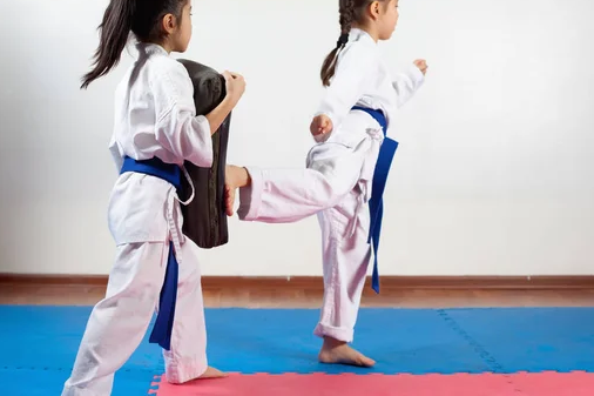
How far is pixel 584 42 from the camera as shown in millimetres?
5149

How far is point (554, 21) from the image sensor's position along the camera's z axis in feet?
16.8

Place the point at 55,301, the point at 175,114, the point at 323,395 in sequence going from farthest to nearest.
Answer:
the point at 55,301, the point at 323,395, the point at 175,114

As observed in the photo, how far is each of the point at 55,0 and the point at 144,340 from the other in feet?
7.82

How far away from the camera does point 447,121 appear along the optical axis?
513 centimetres

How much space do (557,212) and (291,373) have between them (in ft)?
8.86

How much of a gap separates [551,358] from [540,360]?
0.06 metres

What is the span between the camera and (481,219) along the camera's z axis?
17.1ft

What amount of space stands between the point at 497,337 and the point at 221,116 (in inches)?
81.8

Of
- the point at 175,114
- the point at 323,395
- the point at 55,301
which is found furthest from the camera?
the point at 55,301

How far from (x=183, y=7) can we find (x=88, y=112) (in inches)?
103

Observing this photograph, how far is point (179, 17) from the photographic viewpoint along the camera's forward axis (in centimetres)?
260

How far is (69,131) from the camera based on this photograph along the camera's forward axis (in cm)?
504

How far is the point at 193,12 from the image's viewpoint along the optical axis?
4.97 meters

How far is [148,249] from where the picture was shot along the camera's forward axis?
2.55 m

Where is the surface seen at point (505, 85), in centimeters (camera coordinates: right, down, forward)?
(133, -72, 515)

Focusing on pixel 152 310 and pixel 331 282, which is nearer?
pixel 152 310

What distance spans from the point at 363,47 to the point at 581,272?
2.76 metres

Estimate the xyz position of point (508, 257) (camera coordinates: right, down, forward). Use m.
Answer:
(1.38, 0.39, 5.23)

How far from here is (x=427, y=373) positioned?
330 cm

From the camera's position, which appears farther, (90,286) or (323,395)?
(90,286)

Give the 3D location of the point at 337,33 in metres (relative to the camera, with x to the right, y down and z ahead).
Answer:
(0.25, -1.03, 5.01)

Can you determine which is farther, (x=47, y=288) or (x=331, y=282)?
(x=47, y=288)
